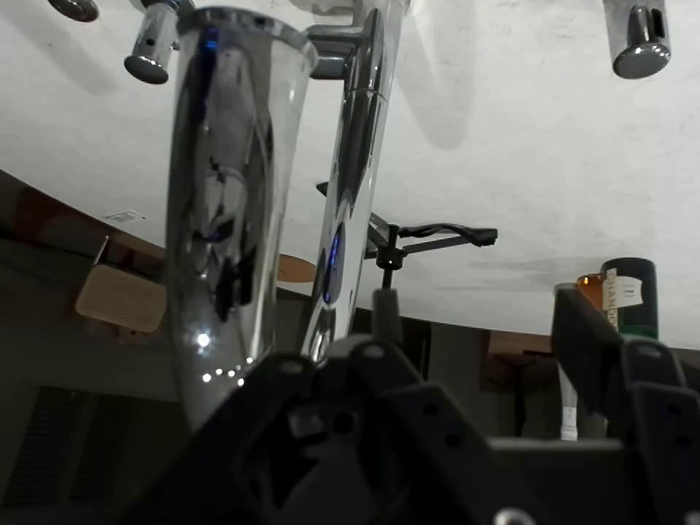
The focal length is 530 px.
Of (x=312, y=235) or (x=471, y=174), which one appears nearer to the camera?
(x=471, y=174)

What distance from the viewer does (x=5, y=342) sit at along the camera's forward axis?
5.266 metres

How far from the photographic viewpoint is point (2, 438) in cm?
517.2

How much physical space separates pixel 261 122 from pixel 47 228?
14.769 feet

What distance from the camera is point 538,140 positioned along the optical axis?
0.645 meters

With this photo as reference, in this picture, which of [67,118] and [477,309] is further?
[477,309]

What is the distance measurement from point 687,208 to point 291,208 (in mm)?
630

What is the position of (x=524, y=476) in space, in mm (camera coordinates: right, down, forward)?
(29, 35, 87)

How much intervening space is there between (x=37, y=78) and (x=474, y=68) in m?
0.536

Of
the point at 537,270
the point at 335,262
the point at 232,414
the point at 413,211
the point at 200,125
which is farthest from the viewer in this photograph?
the point at 537,270

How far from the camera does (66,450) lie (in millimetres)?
5565

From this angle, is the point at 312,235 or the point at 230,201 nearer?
the point at 230,201

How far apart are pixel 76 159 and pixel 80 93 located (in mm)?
226

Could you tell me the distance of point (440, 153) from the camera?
711 millimetres

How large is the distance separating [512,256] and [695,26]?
2.015 feet

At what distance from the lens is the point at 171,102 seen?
2.273 feet

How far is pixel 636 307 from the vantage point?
909 mm

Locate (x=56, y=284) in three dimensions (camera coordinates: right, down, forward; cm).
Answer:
(-256.1, 18.9, 482.8)

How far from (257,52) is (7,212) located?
505.3cm

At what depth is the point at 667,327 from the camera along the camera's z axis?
1356 millimetres

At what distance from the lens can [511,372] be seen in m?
3.518

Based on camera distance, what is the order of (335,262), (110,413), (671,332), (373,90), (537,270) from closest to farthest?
(335,262) → (373,90) → (537,270) → (671,332) → (110,413)

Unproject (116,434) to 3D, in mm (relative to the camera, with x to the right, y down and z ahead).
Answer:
(-2538, 1881, 5972)
